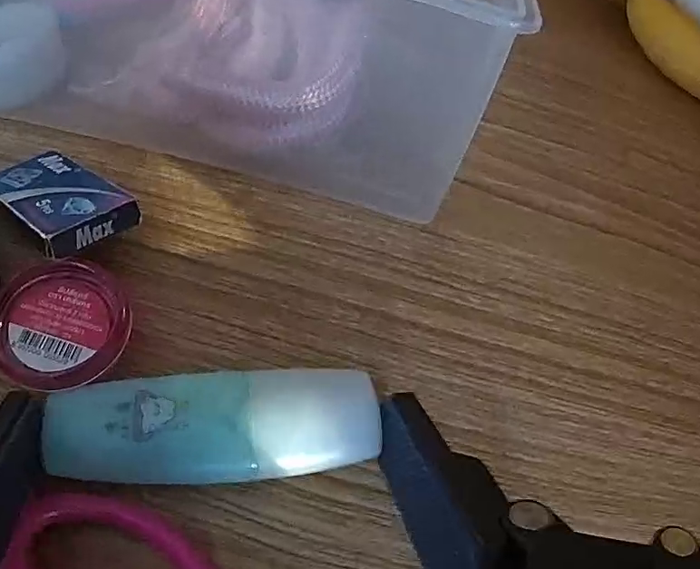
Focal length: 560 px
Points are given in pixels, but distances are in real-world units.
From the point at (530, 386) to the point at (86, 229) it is 12 centimetres.
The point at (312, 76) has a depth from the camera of 13 centimetres.
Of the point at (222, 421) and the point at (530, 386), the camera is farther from the point at (530, 386).
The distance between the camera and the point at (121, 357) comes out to 13 centimetres.
